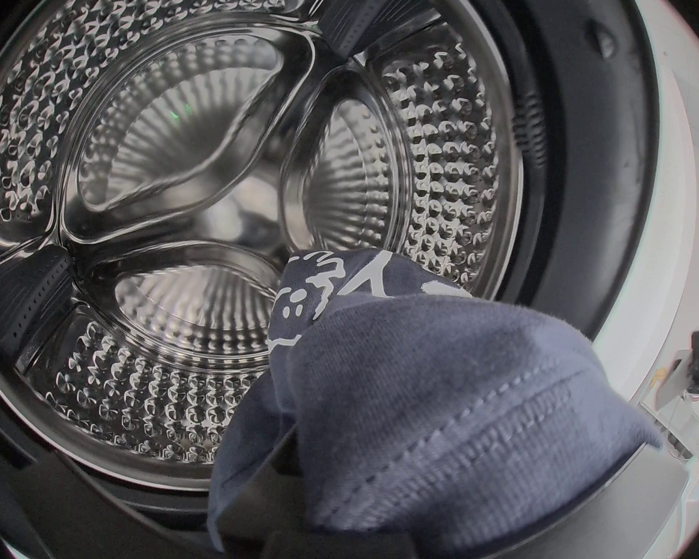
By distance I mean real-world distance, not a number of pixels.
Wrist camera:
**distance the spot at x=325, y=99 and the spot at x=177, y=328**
roughly 14.3in

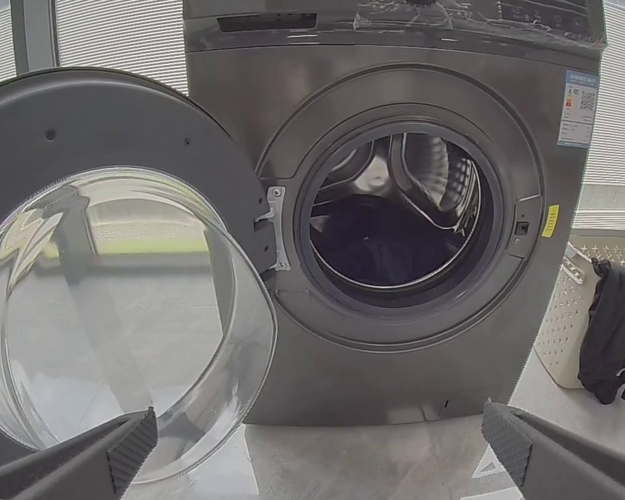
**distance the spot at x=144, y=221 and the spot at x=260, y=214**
roughly 6.5in

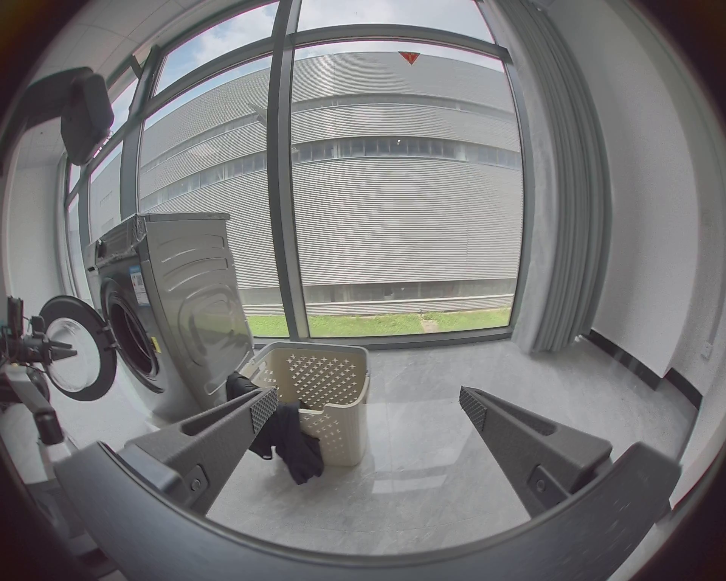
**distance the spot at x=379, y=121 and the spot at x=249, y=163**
roughly 29.9in

